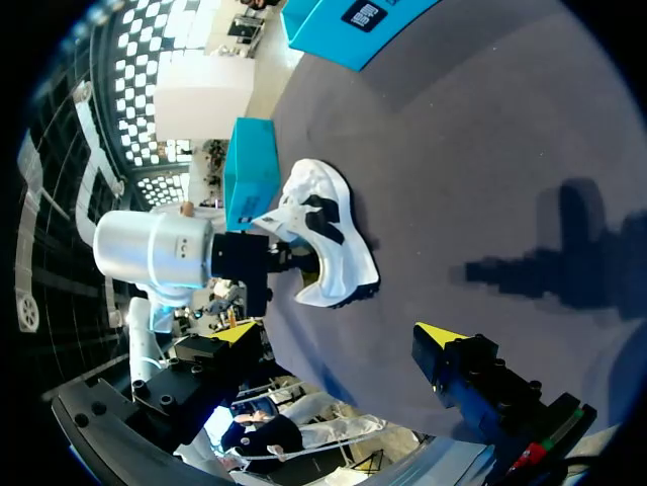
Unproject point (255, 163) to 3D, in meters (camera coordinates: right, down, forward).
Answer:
(-0.253, -0.262, 0.582)

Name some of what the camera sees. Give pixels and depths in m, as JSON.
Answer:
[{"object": "shoe", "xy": [339, 258], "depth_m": 0.304}]

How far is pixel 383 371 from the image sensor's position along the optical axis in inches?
12.83

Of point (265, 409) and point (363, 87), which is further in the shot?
point (265, 409)

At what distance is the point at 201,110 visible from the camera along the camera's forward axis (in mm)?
3842

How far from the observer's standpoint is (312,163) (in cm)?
36.2

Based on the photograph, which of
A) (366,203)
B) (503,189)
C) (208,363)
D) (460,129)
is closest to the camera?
(208,363)

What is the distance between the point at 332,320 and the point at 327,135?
39.3 cm

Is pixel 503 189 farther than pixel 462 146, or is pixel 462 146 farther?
pixel 462 146

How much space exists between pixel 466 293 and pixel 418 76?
0.946 ft

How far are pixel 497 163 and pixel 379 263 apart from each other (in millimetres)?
217

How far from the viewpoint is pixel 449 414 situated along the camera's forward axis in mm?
211

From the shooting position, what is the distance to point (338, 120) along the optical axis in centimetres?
35.7

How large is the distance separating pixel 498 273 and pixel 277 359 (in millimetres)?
1031

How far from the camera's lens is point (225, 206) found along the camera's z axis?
844mm

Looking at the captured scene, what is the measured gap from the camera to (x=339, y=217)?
335mm

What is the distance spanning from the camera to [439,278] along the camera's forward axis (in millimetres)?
235

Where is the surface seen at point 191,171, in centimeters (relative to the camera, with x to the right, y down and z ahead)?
(-505.0, -266.9, 572.9)
